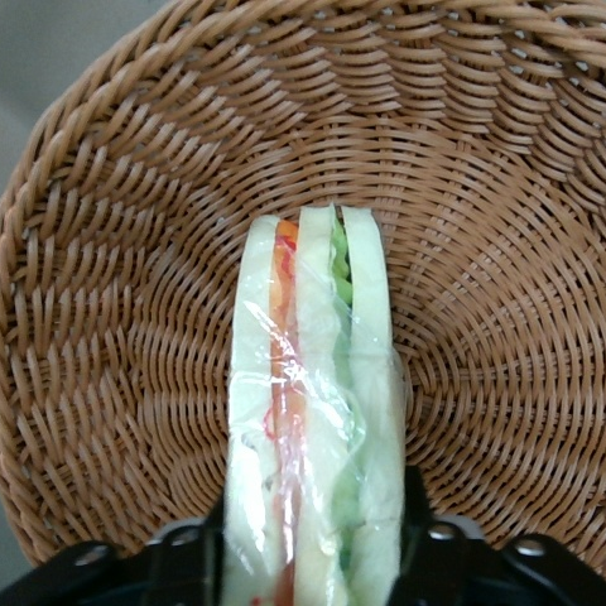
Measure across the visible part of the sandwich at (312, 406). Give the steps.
Physical size ≈ 5.1 cm
Endpoints: (229, 404), (403, 409)
Apparent size = √((403 - 229)² + (409 - 404)²) = 174 px
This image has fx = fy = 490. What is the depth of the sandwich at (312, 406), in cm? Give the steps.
Distance = focal length · physical size / apparent size = 490 · 5.1 / 174 = 14.4 cm
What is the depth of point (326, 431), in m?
0.133
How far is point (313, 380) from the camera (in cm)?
14.0
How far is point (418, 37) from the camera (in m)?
0.156
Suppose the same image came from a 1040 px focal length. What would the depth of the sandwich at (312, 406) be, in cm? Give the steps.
Distance = focal length · physical size / apparent size = 1040 · 5.1 / 174 = 30.5 cm
